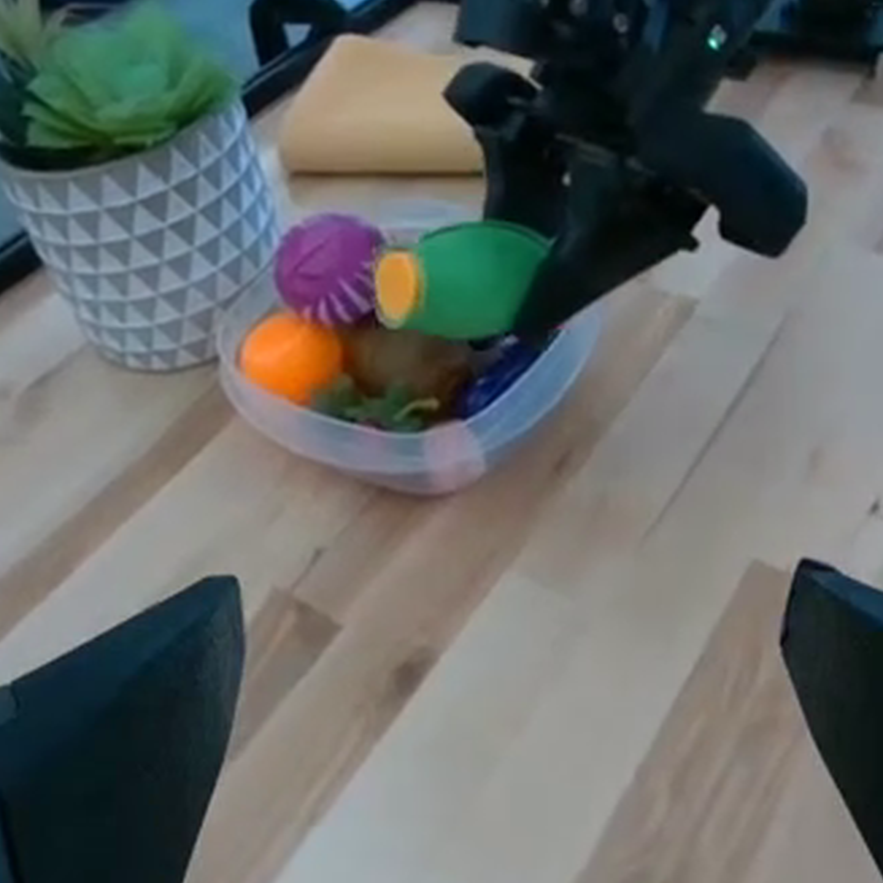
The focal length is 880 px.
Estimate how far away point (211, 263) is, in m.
0.461
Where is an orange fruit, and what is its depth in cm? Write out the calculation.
Location: (290, 355)
Edges: (250, 335), (335, 377)
Span in the image = √((335 − 250)² + (377 − 335)²) = 95 px
Real span ≈ 4.7 cm
Depth = focal length × real span / span in the image = 880 × 4.7 / 95 = 43.5 cm
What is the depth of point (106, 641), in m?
0.086
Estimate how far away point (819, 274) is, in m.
0.482
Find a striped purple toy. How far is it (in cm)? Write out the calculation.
Location: (325, 257)
Edges: (318, 321), (336, 214)
Span in the image = √((336 − 318)² + (321 − 214)²) = 109 px
Real span ≈ 5.1 cm
Depth = focal length × real span / span in the image = 880 × 5.1 / 109 = 41.2 cm
